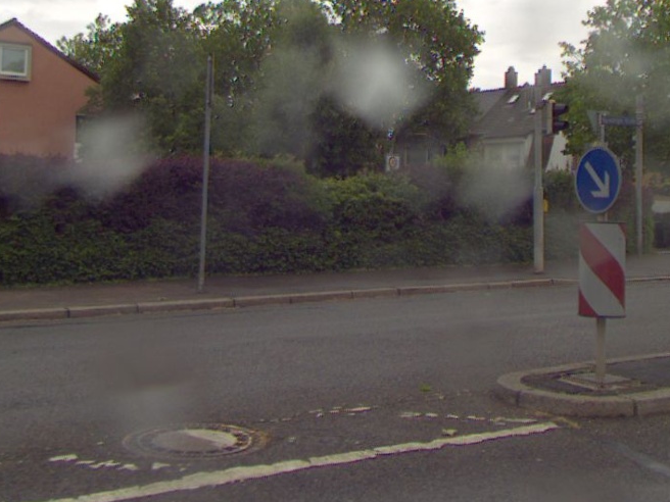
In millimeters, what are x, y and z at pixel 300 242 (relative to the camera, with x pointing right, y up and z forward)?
(-601, 148, 17078)

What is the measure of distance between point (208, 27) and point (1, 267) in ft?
176

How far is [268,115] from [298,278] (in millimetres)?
22355

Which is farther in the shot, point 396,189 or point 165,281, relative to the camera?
point 396,189

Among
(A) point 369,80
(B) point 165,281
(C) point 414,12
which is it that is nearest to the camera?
(B) point 165,281

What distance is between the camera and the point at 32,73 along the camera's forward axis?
4282cm

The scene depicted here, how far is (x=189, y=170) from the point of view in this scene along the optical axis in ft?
51.7

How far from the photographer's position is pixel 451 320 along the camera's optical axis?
22.3 ft

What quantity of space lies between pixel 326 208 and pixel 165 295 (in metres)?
5.45

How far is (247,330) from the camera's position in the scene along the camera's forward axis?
53.6 feet

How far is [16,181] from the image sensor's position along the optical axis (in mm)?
14216

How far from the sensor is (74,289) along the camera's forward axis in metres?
12.9

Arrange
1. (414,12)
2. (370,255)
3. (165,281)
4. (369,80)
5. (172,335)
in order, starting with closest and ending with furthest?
(165,281)
(172,335)
(370,255)
(369,80)
(414,12)

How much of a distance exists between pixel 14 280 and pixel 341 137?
2316cm

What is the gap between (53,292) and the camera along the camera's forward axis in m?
12.6

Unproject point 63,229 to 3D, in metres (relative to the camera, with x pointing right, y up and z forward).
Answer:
(-3.98, 0.32, 14.63)

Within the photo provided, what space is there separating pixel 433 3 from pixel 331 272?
37.6 m

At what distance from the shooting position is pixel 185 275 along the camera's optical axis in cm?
1439

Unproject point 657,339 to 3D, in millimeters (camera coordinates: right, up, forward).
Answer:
(2032, -526, 6498)

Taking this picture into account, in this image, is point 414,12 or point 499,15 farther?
point 414,12

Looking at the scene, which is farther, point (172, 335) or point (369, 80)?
point (369, 80)

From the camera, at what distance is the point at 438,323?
6756 mm

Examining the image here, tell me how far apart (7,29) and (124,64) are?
674 centimetres
